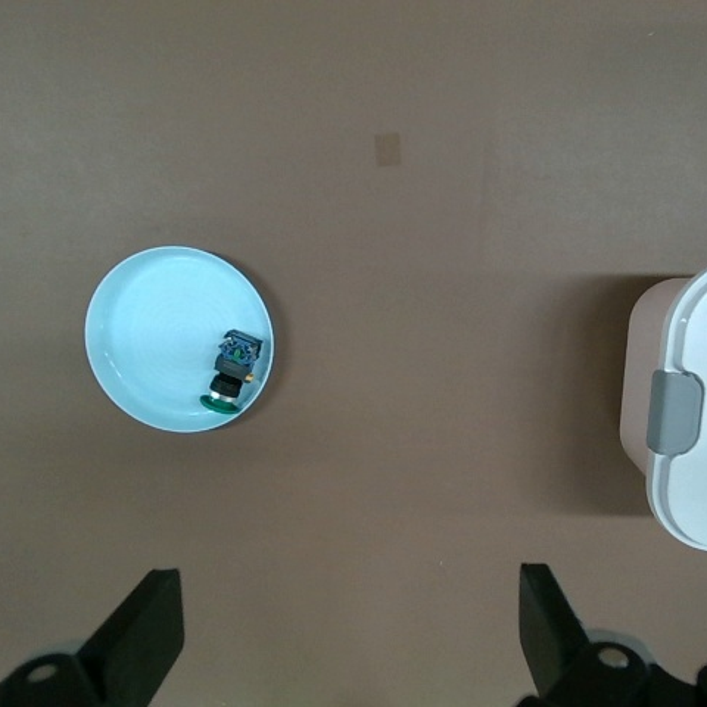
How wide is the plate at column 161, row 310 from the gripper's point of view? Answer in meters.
Something like 0.186 m.
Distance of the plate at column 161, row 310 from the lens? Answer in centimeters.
57.0 cm, roughly.
